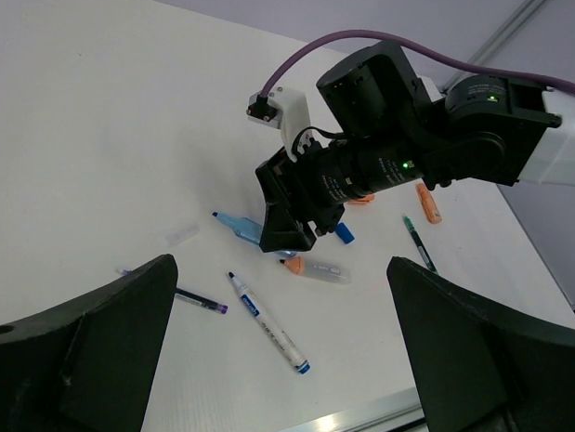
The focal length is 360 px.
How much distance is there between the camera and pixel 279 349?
40.0 cm

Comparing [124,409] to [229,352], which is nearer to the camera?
[124,409]

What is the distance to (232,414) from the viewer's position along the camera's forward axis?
346 millimetres

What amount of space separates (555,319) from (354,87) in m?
0.65

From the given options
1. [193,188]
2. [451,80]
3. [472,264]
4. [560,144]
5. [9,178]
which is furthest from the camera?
[451,80]

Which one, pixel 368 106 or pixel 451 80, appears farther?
pixel 451 80

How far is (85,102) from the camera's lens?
465mm

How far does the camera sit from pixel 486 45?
3.041ft

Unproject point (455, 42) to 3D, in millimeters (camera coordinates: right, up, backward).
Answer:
(426, 440, -910)

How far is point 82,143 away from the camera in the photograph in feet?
1.42

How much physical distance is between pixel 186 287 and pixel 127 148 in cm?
19.7

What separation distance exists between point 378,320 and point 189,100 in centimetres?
41.9

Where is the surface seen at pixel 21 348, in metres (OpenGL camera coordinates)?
(-0.047, -0.024, -0.064)

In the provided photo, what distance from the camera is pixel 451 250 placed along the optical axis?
0.63 meters

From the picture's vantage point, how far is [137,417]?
0.11 m

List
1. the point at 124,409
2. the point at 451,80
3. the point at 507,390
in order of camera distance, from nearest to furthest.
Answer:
the point at 507,390, the point at 124,409, the point at 451,80

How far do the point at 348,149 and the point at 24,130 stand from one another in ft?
1.20

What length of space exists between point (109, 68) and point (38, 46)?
85 mm

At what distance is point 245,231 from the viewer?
1.484 feet

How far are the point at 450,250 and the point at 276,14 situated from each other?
56.9 cm

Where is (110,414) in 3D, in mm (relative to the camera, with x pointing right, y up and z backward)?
(-47, -52, -94)

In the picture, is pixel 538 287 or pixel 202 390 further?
pixel 538 287

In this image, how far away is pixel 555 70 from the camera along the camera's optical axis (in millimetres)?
803
